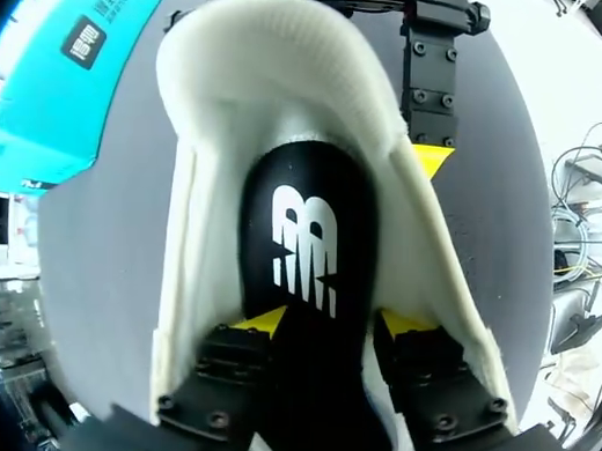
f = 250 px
Question: Point x=151, y=229 to point x=514, y=131, how far, in centimeters? Just the number.
Answer: 28.2

Question: So which is further, point x=409, y=338 or point x=534, y=178?
Answer: point x=534, y=178

Question: Find the distance between point x=151, y=229 and the camera. Answer in centimeters. Just the number.
Answer: 16.3

Question: Tell me how far into the scene point x=514, y=131 sits, measured from the camera. Answer in centimeters. Just the number.
Answer: 11.5

